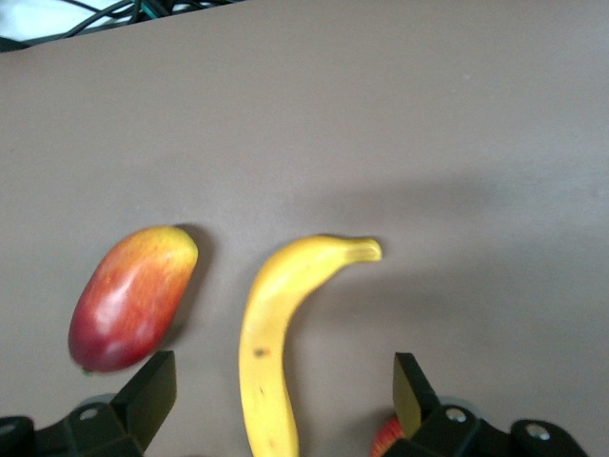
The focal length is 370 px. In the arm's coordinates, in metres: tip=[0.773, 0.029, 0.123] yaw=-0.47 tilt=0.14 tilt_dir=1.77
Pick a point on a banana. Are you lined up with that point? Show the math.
Banana: pixel (272, 334)
Going straight down, the gripper lands at: (308, 315)
Offset right in the picture ≈ -0.021 m
Offset up in the picture ≈ -0.005 m
Picture right, in the arm's axes = (cos(yaw), sin(yaw)) = (cos(-0.47), sin(-0.47)) = (0.892, -0.453)
Picture up, in the arm's axes = (-sin(yaw), cos(yaw)) = (0.453, 0.892)
Move = offset right × picture right + offset up × picture up = -0.021 × (0.892, -0.453) + (-0.005) × (0.453, 0.892) = (-0.021, 0.005) m
Goal = tip + move = (0.773, 0.029) + (-0.021, 0.005) = (0.752, 0.034) m
Length of the move = √((-0.021)² + 0.005²) = 0.022 m
Lined up (within 0.02 m)? 0.022 ≥ 0.02, so no
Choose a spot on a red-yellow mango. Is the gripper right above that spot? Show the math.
Red-yellow mango: pixel (131, 297)
Going straight down, the gripper lands at: (308, 315)
Offset right in the picture ≈ -0.112 m
Offset up in the picture ≈ 0.023 m
Picture right, in the arm's axes = (cos(yaw), sin(yaw)) = (cos(-0.47), sin(-0.47)) = (0.892, -0.453)
Picture up, in the arm's axes = (-sin(yaw), cos(yaw)) = (0.453, 0.892)
Move = offset right × picture right + offset up × picture up = -0.112 × (0.892, -0.453) + 0.023 × (0.453, 0.892) = (-0.089, 0.071) m
Goal = tip + move = (0.773, 0.029) + (-0.089, 0.071) = (0.684, 0.100) m
Length of the move = √((-0.089)² + 0.071²) = 0.114 m
Lined up (within 0.02 m)? 0.114 ≥ 0.02, so no
